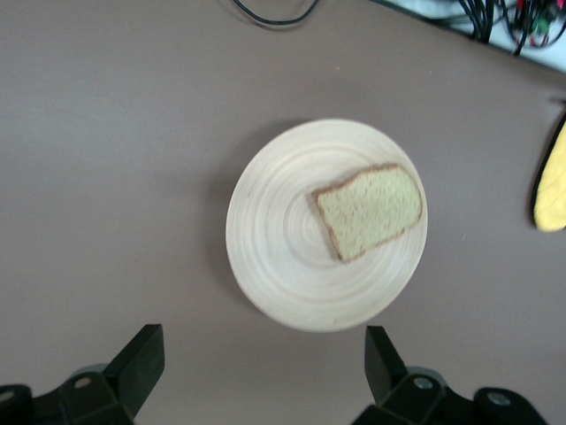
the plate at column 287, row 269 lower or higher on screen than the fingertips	Higher.
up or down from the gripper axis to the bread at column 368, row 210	Up.
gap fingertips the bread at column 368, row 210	36.5 centimetres.
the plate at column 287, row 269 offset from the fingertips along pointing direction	33.8 centimetres.
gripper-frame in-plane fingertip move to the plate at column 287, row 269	1.3 centimetres to the right / 4.6 centimetres down.
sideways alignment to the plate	1.3 centimetres to the right.
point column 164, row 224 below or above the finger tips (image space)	Above.
